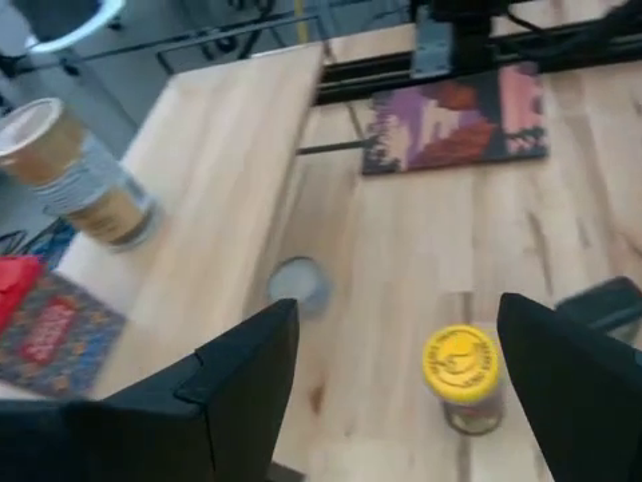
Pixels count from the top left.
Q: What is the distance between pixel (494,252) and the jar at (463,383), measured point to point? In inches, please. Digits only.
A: 7.8
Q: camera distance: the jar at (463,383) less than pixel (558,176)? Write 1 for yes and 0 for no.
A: 1
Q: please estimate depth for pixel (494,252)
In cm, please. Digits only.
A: 41.4
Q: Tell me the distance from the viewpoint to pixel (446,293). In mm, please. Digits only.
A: 406
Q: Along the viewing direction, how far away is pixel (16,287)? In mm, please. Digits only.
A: 257
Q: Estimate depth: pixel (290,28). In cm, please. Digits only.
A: 250.0
